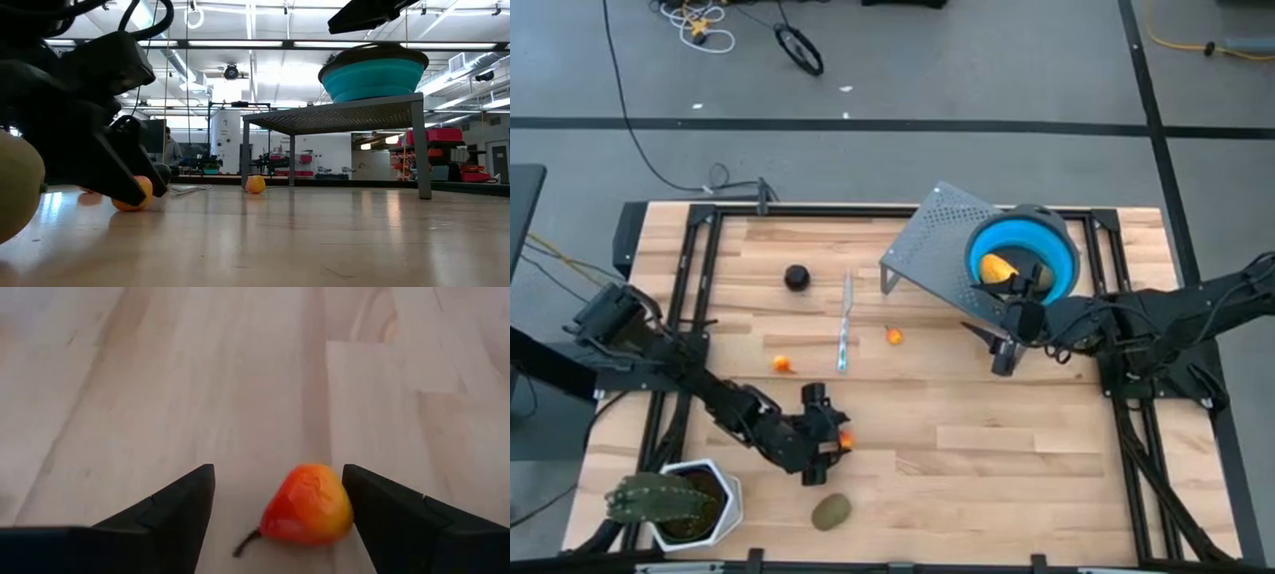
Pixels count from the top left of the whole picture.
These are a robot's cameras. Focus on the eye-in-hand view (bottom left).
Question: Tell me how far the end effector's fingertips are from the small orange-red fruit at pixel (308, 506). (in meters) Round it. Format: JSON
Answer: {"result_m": 0.02}

